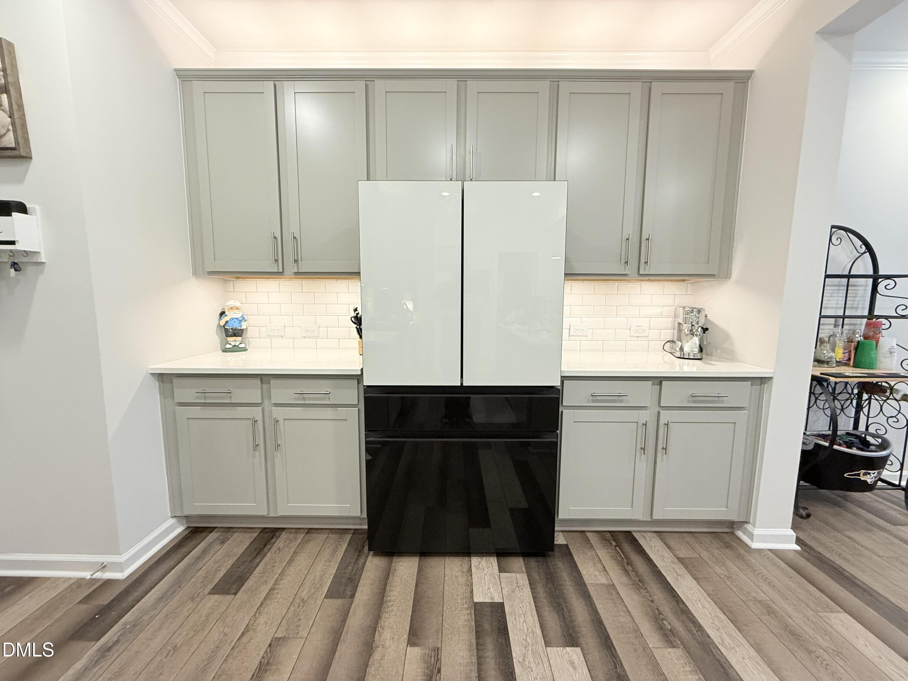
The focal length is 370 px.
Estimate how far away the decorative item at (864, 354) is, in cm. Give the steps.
Endpoints: (864, 339), (864, 368)
Physical span ≈ 18.7 cm
Apparent span = 368 − 339 = 29 px
Distance = focal length × physical span / apparent span = 370 × 18.7 / 29 = 238.6 cm
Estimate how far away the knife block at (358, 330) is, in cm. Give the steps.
Endpoints: (352, 309), (362, 349)
Physical span ≈ 26.5 cm
Apparent span = √((362 − 352)² + (349 − 309)²) = 41 px
Distance = focal length × physical span / apparent span = 370 × 26.5 / 41 = 239.1 cm
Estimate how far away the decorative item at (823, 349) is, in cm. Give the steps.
Endpoints: (822, 336), (822, 367)
Physical span ≈ 19.9 cm
Apparent span = 367 − 336 = 31 px
Distance = focal length × physical span / apparent span = 370 × 19.9 / 31 = 237.5 cm
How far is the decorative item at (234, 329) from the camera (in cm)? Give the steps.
Endpoints: (232, 300), (233, 352)
Physical span ≈ 34.4 cm
Apparent span = √((233 − 232)² + (352 − 300)²) = 52 px
Distance = focal length × physical span / apparent span = 370 × 34.4 / 52 = 244.8 cm
